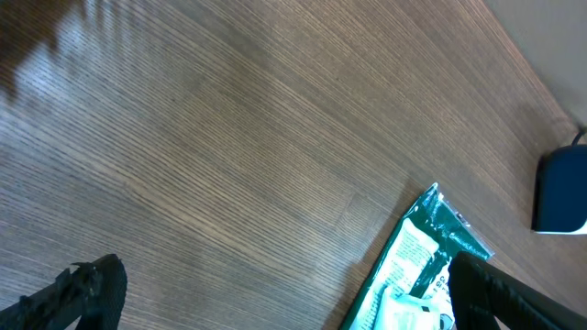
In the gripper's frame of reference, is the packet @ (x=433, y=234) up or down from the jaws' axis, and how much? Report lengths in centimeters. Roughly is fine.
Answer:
13 cm down
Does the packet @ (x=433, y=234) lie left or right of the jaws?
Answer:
right
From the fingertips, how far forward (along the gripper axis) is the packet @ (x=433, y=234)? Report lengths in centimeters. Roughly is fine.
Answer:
roughly 18 cm
